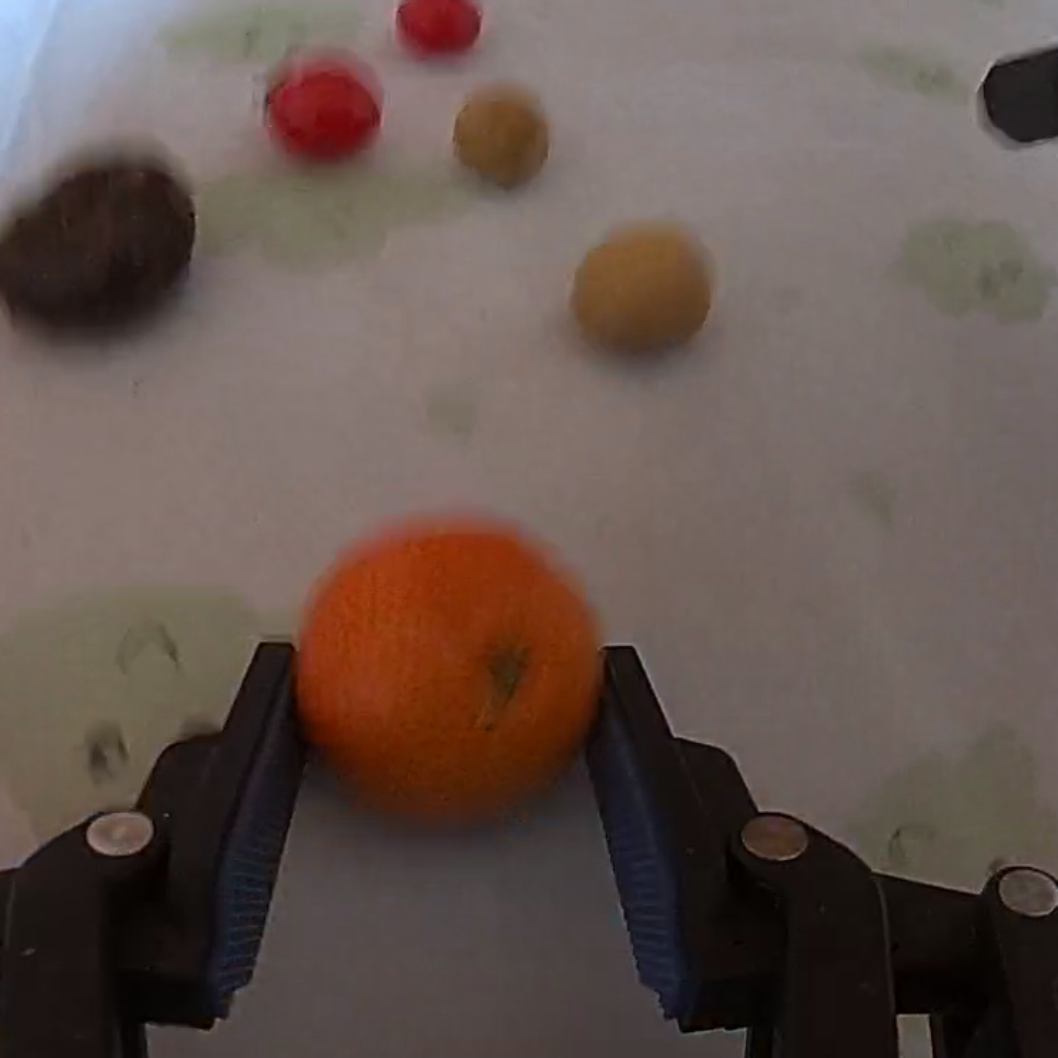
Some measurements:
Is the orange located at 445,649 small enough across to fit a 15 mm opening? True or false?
False
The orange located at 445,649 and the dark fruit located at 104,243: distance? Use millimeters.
~105 mm
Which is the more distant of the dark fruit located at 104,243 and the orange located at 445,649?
The dark fruit
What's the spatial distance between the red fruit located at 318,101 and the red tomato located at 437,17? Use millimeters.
~62 mm
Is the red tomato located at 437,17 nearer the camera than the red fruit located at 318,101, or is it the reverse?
The red fruit
